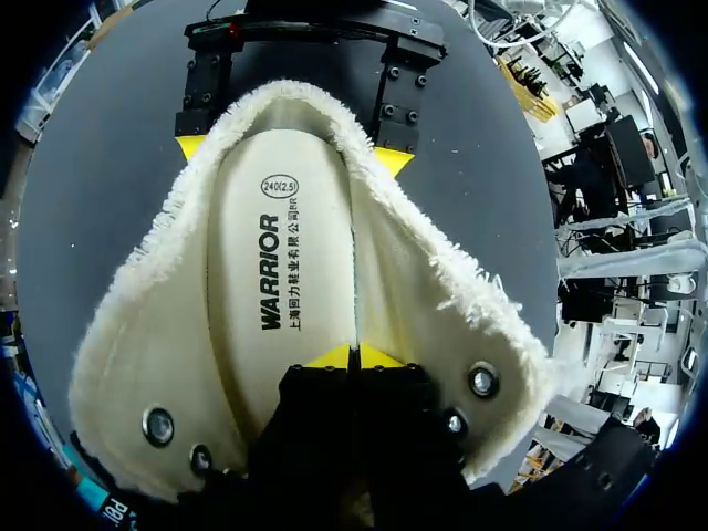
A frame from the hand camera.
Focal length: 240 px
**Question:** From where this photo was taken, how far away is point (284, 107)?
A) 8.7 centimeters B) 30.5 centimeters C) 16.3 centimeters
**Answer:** A

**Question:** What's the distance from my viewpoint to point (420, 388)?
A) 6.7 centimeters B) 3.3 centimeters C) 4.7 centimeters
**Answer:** A

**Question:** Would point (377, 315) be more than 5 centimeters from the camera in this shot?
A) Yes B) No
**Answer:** A

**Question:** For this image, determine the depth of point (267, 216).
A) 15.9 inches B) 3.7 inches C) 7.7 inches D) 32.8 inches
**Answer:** B

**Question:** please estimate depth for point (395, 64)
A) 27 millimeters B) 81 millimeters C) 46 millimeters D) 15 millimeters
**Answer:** B

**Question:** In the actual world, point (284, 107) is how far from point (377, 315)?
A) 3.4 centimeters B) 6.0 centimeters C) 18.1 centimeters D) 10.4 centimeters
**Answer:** D

